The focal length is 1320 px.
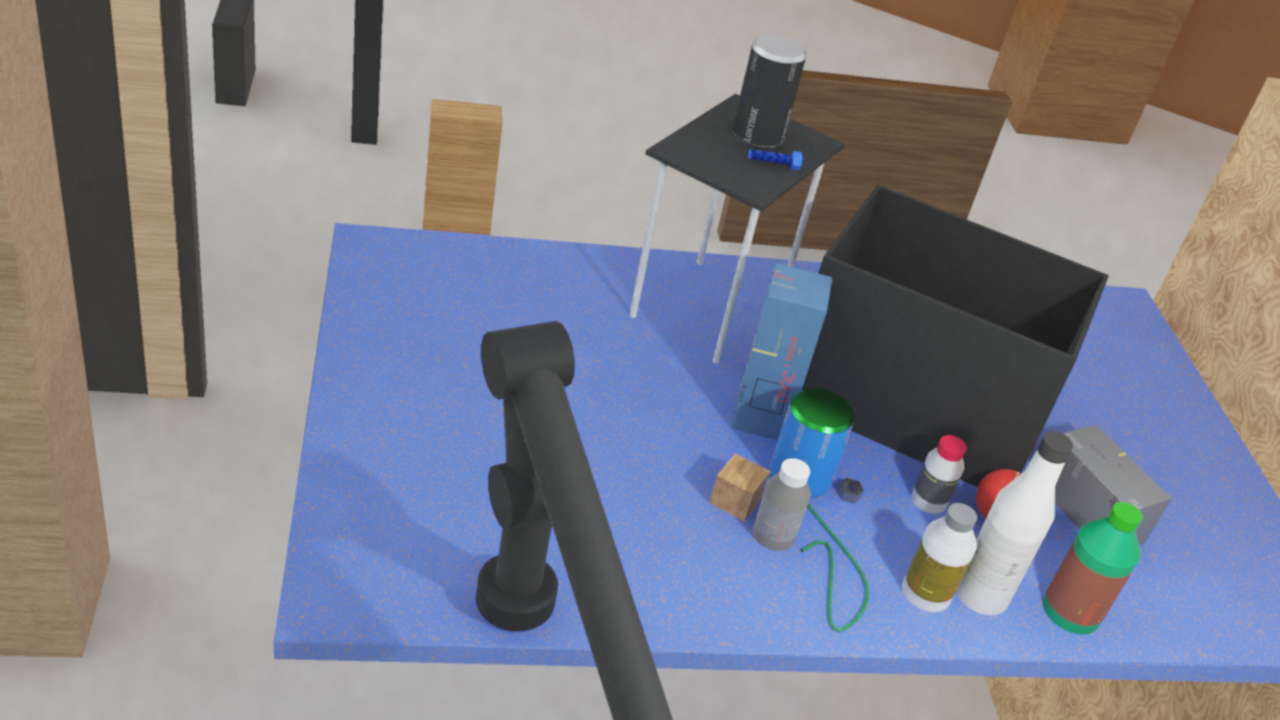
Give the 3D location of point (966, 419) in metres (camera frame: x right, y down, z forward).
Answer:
(0.381, 0.069, 1.535)

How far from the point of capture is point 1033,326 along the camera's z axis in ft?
5.42

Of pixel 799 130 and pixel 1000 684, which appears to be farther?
pixel 1000 684

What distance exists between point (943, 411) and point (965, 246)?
0.23 metres

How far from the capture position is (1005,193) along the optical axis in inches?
155.89

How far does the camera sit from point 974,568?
1.40 metres

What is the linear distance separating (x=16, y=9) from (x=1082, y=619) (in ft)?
4.75

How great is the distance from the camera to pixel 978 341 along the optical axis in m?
1.47

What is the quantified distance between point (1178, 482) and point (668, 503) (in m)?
0.67

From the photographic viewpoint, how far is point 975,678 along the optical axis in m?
2.50

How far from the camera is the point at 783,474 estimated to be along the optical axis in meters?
1.39

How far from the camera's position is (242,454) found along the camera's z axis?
103.62 inches

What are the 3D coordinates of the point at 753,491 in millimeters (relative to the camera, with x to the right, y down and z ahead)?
(125, 144, 1445)

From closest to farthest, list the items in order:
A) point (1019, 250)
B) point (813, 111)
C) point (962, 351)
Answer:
point (962, 351) → point (1019, 250) → point (813, 111)

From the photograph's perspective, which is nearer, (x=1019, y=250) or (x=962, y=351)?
(x=962, y=351)

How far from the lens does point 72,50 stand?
7.271ft

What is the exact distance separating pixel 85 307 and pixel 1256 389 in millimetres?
2068
